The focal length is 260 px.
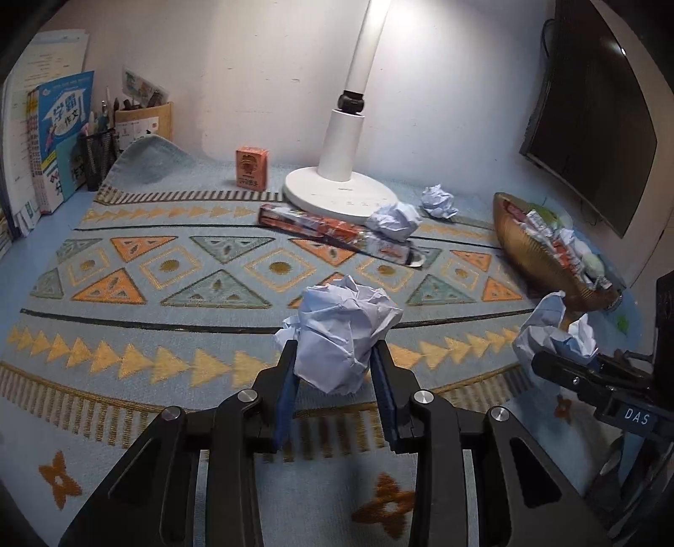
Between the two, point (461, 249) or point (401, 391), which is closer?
point (401, 391)

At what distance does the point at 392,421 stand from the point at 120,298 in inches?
8.23

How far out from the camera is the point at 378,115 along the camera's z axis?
36.5 cm

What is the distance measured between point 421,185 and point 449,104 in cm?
17.6

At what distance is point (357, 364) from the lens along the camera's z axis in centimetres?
10.3

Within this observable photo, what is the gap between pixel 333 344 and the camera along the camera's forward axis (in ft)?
0.337

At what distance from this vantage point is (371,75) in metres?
0.313

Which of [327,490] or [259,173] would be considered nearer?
[327,490]

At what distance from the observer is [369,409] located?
143mm

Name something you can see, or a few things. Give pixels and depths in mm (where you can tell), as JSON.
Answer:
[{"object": "white desk lamp", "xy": [341, 193], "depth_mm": 321}, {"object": "small orange carton", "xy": [252, 168], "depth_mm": 296}, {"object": "long printed box", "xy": [332, 231], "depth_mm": 256}, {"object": "pen holder", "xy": [101, 155]}, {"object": "patterned mat", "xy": [168, 269], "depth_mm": 190}, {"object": "crumpled white paper ball", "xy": [341, 332], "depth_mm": 106}]

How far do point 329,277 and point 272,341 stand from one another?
82 millimetres

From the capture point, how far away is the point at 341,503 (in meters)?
0.097

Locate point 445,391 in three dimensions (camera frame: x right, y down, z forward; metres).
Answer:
(0.079, 0.079, 0.160)

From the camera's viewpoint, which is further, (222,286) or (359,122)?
(359,122)

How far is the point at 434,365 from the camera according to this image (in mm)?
176

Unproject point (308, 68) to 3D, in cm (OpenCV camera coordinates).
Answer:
(-3.9, -32.4, 29.5)

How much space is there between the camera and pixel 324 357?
0.333 feet

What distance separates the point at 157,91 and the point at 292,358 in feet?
1.258
